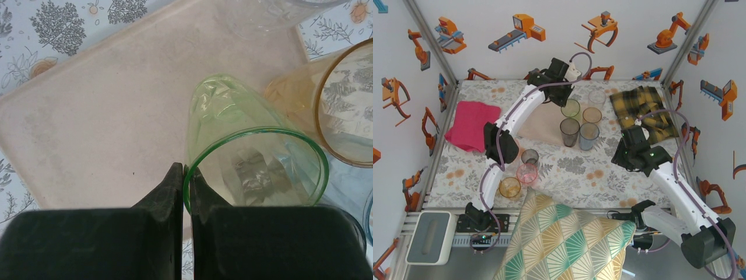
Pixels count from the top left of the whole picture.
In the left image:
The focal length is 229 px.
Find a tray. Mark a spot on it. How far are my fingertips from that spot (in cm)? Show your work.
Where the fingertips would meet: pixel (186, 169), depth ≈ 14.9 cm
Tray: pixel (105, 116), depth ≈ 28.4 cm
Ahead = object depth - fingertip depth = 28.4 - 14.9 = 13.5 cm
Right of the fingertips ≈ -10.0 cm
Down from the fingertips ≈ -4.8 cm
Straight-line distance = √(ahead² + right² + down²) = √(13.5² + (-10.0)² + (-4.8)²) = 17.5 cm
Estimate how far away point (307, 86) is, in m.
0.159
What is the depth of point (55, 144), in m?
0.291
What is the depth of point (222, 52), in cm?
26.8
